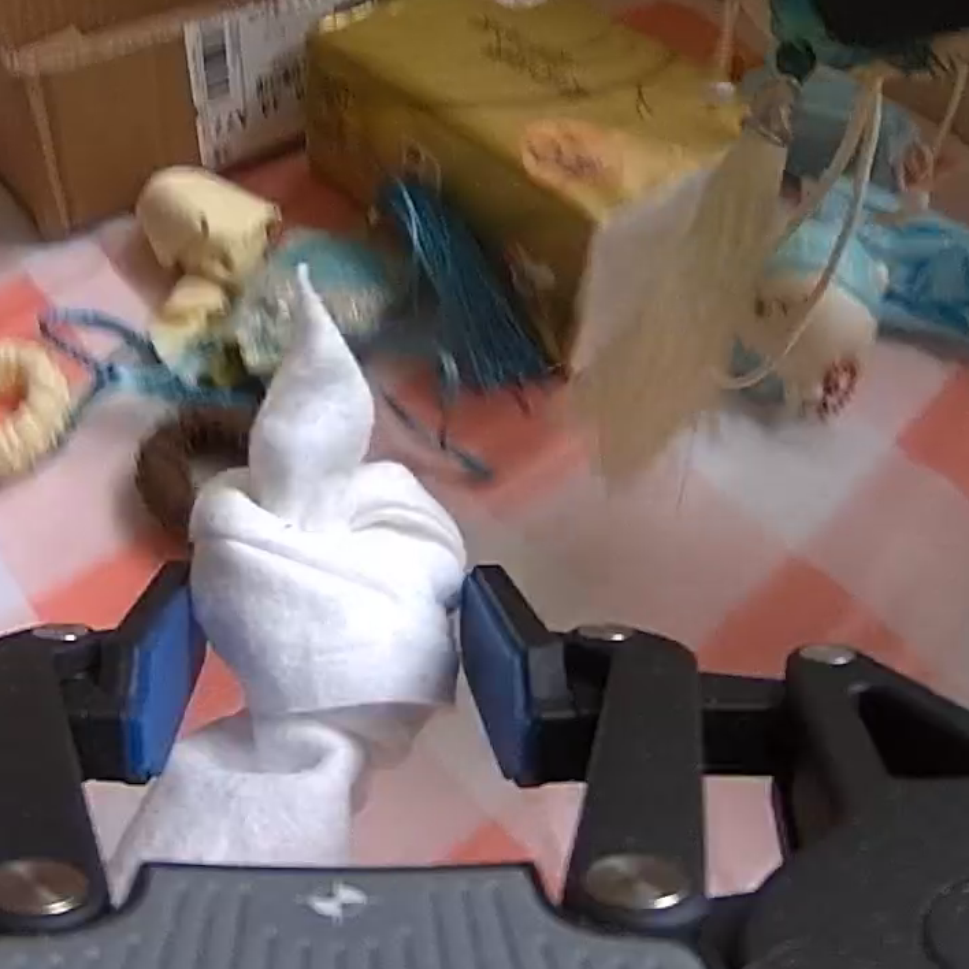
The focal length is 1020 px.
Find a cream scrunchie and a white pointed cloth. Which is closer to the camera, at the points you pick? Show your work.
Cream scrunchie: pixel (8, 367), depth ≈ 29.2 cm
White pointed cloth: pixel (329, 571), depth ≈ 13.5 cm
Compare the depths: 13.5 < 29.2
Closer to the camera: white pointed cloth
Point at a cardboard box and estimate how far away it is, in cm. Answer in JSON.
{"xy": [55, 89], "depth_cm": 29.9}
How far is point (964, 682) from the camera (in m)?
0.218
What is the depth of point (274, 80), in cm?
34.7
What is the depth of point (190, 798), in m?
0.118
